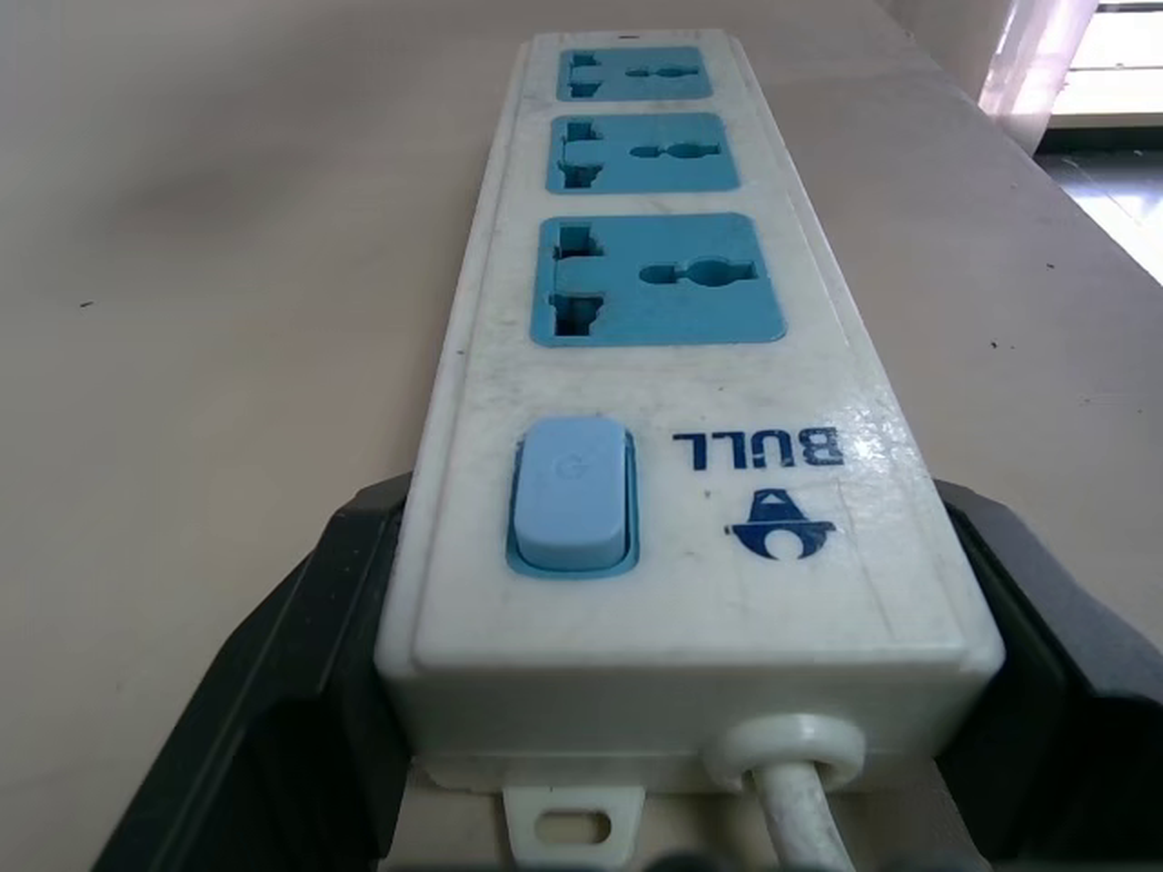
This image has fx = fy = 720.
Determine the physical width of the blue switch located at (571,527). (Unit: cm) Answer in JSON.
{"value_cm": 1.1}
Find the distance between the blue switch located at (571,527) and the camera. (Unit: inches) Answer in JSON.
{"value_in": 2.6}
